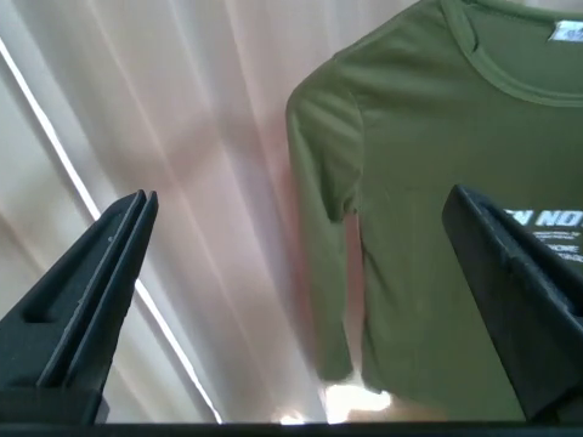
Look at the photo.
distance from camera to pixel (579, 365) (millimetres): 93
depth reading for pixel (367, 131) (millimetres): 418
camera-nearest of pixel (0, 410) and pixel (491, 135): pixel (0, 410)
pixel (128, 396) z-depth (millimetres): 748
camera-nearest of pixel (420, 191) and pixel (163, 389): pixel (420, 191)
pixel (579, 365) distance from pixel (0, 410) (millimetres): 125
